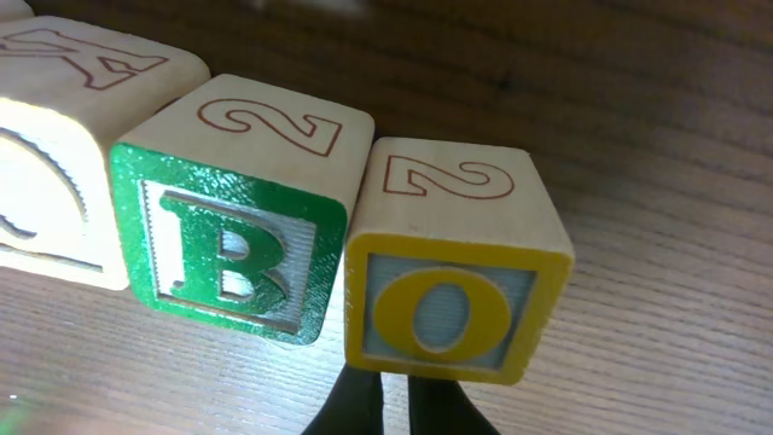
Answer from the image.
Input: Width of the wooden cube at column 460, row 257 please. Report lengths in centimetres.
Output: 2.9 cm
